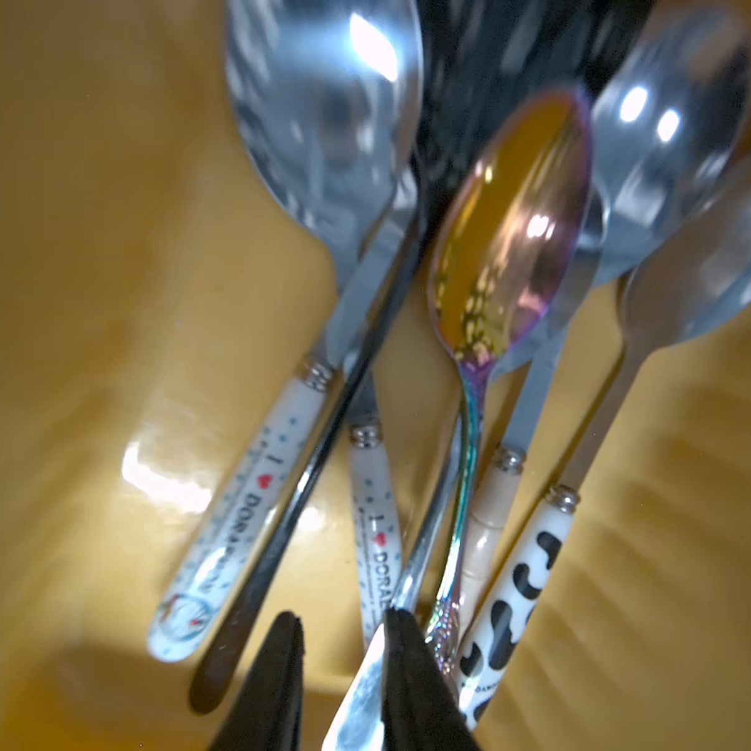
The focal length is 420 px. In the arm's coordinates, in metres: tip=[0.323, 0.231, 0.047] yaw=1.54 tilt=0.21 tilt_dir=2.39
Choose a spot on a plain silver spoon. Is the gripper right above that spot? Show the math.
Plain silver spoon: pixel (365, 683)
Spot straight below the gripper: (325, 533)
Gap right in the picture ≈ 0.010 m
Gap up in the picture ≈ -0.038 m
Picture right, in the arm's axes = (cos(yaw), sin(yaw)) = (cos(1.54), sin(1.54)) = (0.031, 1.000)
Picture up, in the arm's axes = (-sin(yaw), cos(yaw)) = (-1.000, 0.031)
Move = gap right × picture right + gap up × picture up = 0.010 × (0.031, 1.000) + (-0.038) × (-1.000, 0.031) = (0.038, 0.009) m
Goal = tip + move = (0.323, 0.231) + (0.038, 0.009) = (0.361, 0.240) m
Distance to move = √(0.038² + 0.009²) = 0.039 m
Lined up (within 0.02 m)? 0.039 ≥ 0.02, so no
